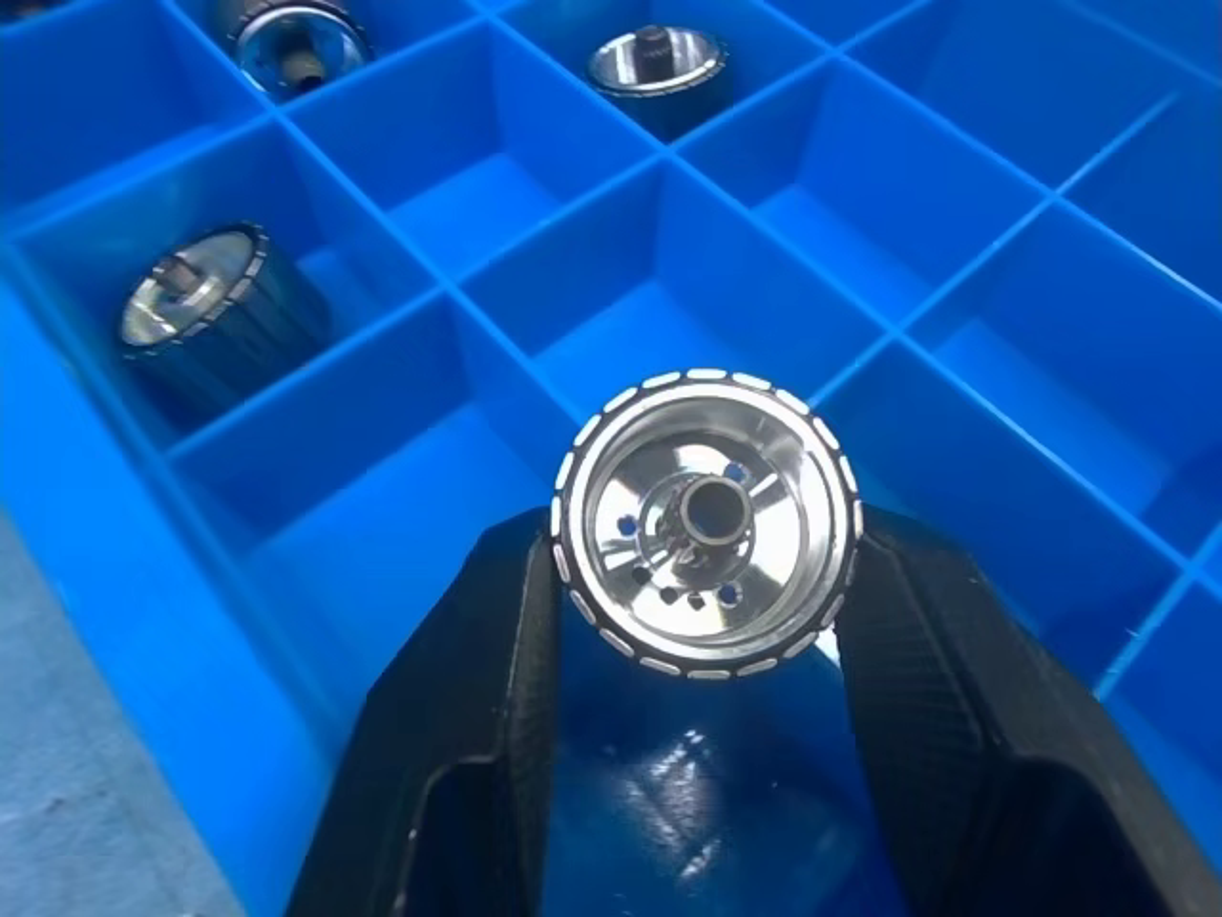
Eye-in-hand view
Operator: Any idea how wide the held roller is? Tell me briefly.
Robot: Best guess: 3.8 centimetres.
Operator: How far into the scene is the held roller, counting from the camera? Tell me briefly.
Robot: About 9.5 centimetres from the camera.
